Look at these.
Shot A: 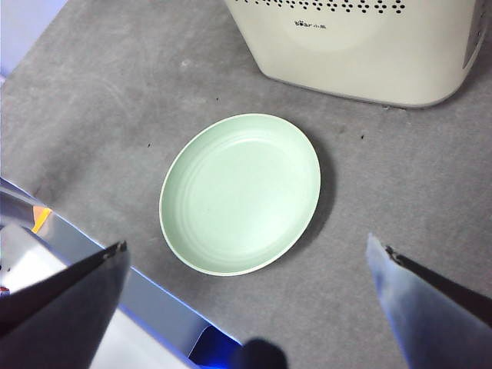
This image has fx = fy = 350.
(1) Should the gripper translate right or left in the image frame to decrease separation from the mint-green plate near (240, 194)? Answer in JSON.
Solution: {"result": "left"}
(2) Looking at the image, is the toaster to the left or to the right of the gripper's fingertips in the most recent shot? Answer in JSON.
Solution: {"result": "right"}
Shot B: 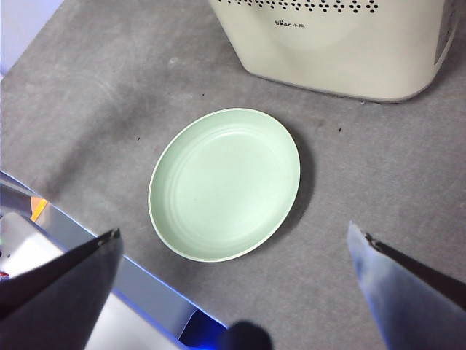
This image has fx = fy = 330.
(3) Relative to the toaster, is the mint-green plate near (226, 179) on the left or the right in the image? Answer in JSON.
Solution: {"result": "left"}
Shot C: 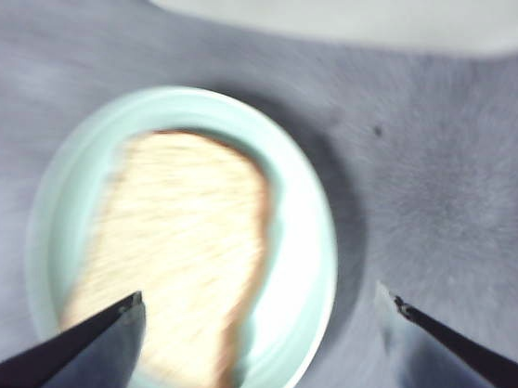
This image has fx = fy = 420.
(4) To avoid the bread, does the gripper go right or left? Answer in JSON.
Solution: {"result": "right"}
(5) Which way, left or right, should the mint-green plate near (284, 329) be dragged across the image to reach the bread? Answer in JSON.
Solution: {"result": "left"}
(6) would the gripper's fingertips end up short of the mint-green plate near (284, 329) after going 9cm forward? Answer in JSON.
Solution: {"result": false}
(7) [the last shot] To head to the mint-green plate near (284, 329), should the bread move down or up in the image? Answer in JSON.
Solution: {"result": "down"}
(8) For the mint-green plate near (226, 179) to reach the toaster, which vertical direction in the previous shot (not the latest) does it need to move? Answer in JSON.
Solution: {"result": "up"}
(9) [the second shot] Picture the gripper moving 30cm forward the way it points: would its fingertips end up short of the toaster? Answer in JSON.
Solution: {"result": false}
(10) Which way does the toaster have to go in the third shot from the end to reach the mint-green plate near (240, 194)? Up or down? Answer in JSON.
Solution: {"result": "down"}
